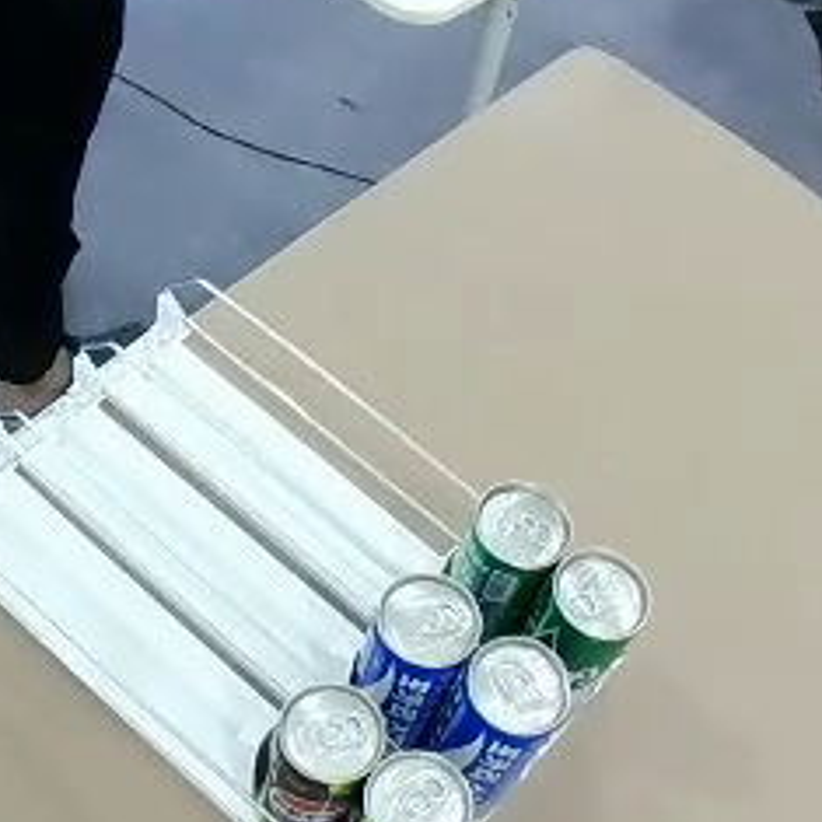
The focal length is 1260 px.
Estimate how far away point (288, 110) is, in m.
2.261
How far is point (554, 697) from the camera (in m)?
0.589
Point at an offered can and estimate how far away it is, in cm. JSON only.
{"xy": [421, 641], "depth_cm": 59.8}
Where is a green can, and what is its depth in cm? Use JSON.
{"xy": [522, 529], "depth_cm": 63.1}
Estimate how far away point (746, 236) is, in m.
0.946
